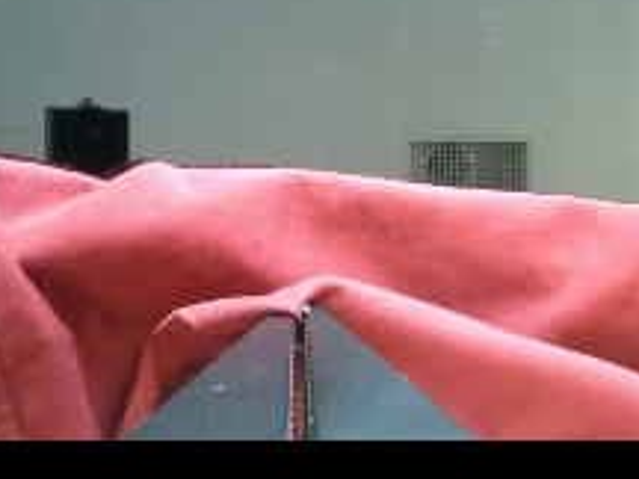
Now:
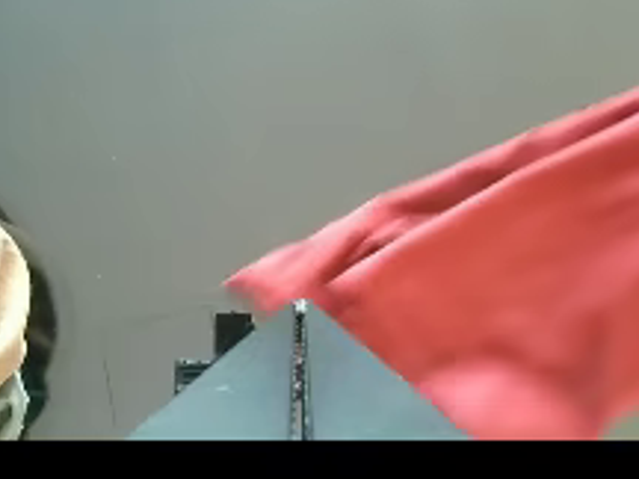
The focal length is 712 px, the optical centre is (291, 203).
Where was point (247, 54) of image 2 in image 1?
out of view
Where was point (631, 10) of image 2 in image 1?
out of view
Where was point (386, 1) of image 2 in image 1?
out of view
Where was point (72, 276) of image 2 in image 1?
out of view
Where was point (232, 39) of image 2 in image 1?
out of view
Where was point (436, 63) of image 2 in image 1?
out of view
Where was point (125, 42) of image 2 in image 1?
out of view
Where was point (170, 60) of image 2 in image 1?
out of view
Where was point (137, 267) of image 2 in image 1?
out of view
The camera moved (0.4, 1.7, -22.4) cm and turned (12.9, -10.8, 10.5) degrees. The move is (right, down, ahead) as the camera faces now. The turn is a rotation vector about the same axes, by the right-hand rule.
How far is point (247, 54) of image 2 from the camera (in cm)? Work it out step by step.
Match in image 1: out of view, so can't triangulate
Depth ≈ 45.2 cm
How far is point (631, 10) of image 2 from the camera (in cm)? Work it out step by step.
Match in image 1: out of view, so can't triangulate
Depth ≈ 46.2 cm
